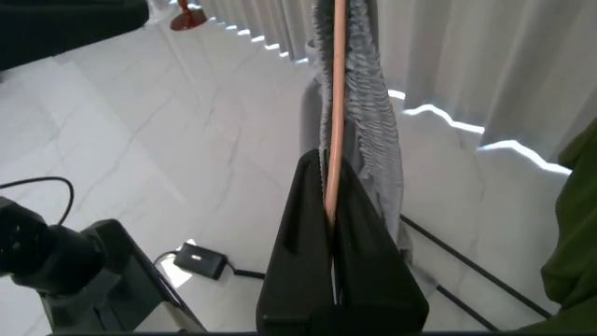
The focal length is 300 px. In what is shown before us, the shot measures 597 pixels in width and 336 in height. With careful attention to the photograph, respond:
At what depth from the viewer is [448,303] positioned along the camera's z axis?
100.0 cm

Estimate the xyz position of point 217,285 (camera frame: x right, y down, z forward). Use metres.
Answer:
(-0.311, 0.455, 1.174)

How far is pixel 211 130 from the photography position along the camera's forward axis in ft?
5.878

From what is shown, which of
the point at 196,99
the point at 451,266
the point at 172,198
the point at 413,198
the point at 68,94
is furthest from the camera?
the point at 68,94

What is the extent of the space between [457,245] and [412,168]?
0.395 m

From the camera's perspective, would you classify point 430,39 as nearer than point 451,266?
No

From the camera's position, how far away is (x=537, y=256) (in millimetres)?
1041

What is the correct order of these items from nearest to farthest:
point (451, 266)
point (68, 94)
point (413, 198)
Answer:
point (451, 266) → point (413, 198) → point (68, 94)

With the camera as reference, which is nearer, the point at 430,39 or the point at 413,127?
the point at 430,39

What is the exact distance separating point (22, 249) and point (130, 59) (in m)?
2.699

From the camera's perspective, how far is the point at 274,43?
2.222 meters

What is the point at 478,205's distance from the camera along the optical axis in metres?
1.200

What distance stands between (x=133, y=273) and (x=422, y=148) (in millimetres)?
1321

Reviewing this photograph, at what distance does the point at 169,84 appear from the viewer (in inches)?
87.04

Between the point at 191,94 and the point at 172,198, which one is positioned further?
the point at 191,94

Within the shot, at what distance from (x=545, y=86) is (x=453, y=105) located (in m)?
0.387

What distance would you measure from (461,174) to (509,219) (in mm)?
259

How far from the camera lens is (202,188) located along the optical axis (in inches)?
59.33

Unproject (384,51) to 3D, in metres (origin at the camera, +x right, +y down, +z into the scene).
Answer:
(0.444, -0.592, 1.521)

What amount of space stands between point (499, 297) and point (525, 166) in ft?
1.958

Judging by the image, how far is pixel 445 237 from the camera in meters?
1.145

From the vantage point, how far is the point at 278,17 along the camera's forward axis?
1.935 m

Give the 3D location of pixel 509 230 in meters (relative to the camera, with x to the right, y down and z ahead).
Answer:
(0.794, 0.229, 1.114)
